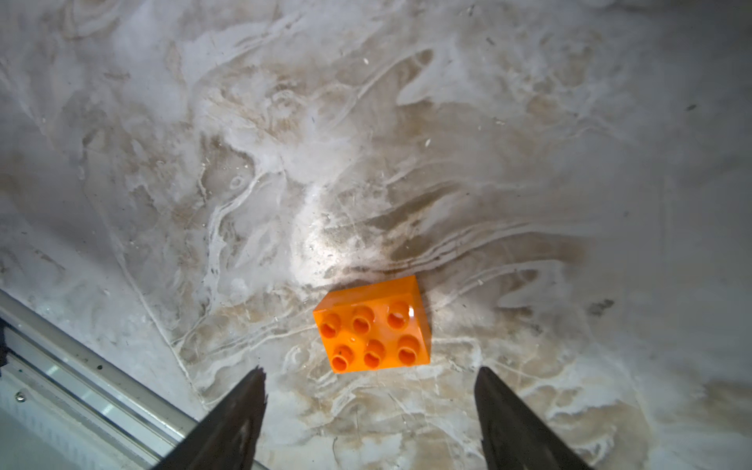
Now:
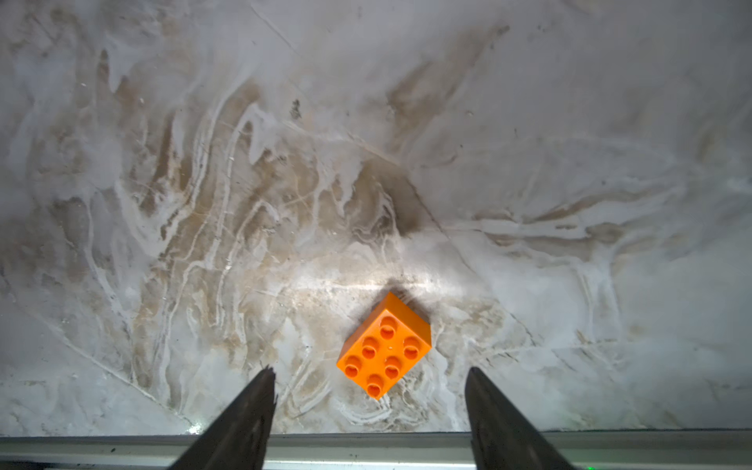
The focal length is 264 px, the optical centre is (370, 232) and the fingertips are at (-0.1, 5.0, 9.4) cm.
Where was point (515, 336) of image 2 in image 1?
out of view
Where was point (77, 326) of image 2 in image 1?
[146, 259]
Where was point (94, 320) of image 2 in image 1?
[172, 272]
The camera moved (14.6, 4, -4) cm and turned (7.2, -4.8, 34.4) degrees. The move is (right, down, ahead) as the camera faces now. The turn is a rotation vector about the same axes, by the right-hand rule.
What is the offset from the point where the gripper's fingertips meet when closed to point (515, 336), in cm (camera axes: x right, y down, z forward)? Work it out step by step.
Match in image 1: out of view, so can't triangulate
Depth ≈ 14.8 cm
Right of the camera ≈ 8.1 cm
Down from the camera ≈ 5.5 cm
From the fingertips = (right, down, depth) − fingertips = (8.1, 5.5, 14.8) − (-0.1, 5.0, 9.4) = (8.2, 0.5, 5.4) cm
Between the fingers? no
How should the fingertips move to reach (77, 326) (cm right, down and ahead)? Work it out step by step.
Match in image 1: (146, 259)
Lens distortion: small
Corrected for the turn = (146, 259) rotated by (-7.2, 4.8, -34.4) degrees = (233, 404)
Shift in x = 233 − 77 = 156 px
Pixels from centre = 233 − 370 = -137 px
Depth = (focal length × move right − pixels from centre × move ahead) ÷ shift = (264 × 14.6 − (-137) × (-4)) ÷ 156 = (3854.4 − 548) ÷ 156 = 3306.4 ÷ 156 = 21.2 cm
Right of the camera ≈ -23.7 cm
Down from the camera ≈ 7.1 cm
From the fingertips = (right, down, depth) − fingertips = (-23.7, 7.1, 21.2) − (-0.1, 5.0, 9.4) = (-23.6, 2.1, 11.8) cm
Between the fingers? no
